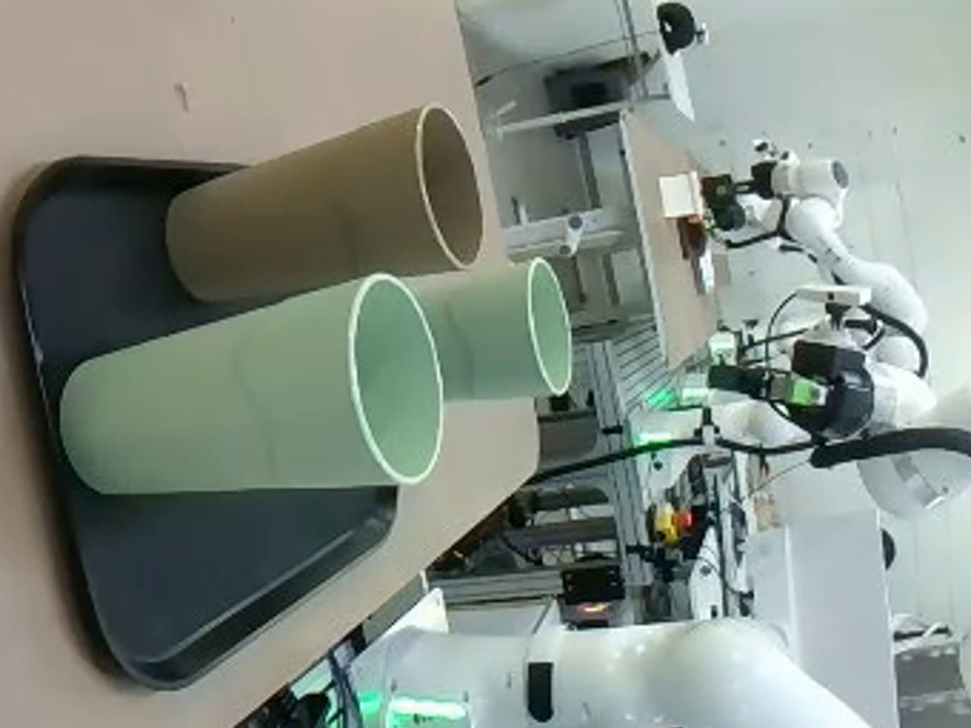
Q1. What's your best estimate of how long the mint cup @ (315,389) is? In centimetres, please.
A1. about 17 centimetres

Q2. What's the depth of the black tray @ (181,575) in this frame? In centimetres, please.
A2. about 52 centimetres

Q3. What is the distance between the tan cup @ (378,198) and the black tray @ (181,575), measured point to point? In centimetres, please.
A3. about 22 centimetres

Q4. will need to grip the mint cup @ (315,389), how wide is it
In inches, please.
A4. about 3 inches

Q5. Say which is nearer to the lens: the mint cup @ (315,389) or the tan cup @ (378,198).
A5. the mint cup

